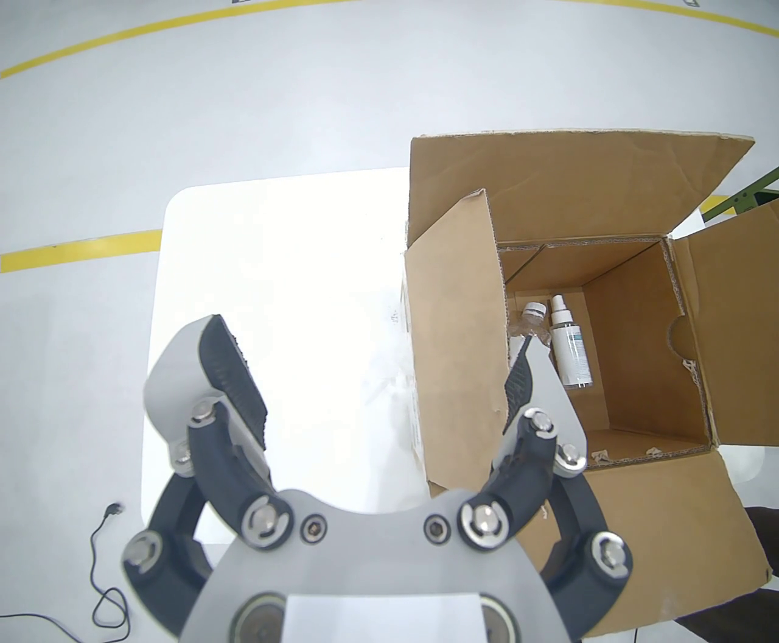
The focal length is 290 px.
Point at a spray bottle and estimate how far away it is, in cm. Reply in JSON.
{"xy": [569, 351], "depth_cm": 41.3}
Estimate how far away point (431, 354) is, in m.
0.263
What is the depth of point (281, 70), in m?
1.369
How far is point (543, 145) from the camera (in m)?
0.218
